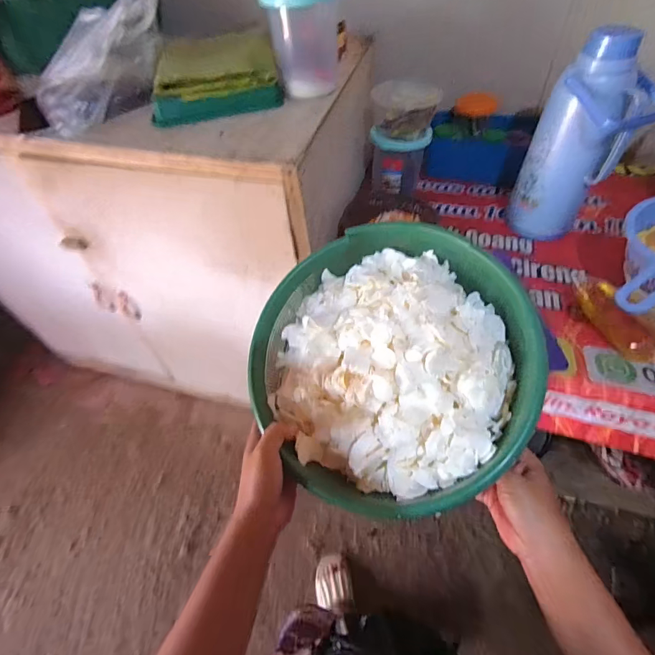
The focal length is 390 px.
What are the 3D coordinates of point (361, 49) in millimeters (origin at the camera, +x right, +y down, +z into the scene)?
(73, -600, 801)

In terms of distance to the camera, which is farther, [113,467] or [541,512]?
[113,467]

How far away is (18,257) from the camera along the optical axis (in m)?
1.366

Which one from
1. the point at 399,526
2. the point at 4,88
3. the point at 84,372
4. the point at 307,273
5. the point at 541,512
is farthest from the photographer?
the point at 84,372

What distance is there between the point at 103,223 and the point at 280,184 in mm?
473

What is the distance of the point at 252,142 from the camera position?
0.609 meters

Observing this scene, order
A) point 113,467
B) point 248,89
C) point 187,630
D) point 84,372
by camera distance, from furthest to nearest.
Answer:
point 84,372, point 113,467, point 248,89, point 187,630

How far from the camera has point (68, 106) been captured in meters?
0.652

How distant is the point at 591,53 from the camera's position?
607 millimetres

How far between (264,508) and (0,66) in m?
0.977

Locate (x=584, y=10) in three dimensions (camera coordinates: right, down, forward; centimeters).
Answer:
(55.7, -68.7, 80.5)

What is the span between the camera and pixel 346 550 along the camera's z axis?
1.189 meters

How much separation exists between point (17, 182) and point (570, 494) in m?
1.609

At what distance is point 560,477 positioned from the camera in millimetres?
1200

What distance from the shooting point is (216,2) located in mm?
1045

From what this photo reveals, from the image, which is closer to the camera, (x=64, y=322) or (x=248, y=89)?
(x=248, y=89)

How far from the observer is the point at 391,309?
1.465 ft

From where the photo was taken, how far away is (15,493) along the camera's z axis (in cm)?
142.4

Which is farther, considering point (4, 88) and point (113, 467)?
point (113, 467)

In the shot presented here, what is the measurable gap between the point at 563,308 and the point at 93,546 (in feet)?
4.907

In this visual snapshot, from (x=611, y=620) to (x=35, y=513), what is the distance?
1641 millimetres

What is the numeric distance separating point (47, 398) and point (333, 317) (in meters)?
1.680

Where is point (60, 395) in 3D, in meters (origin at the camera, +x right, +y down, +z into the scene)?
(-1.125, 0.283, 1.643)
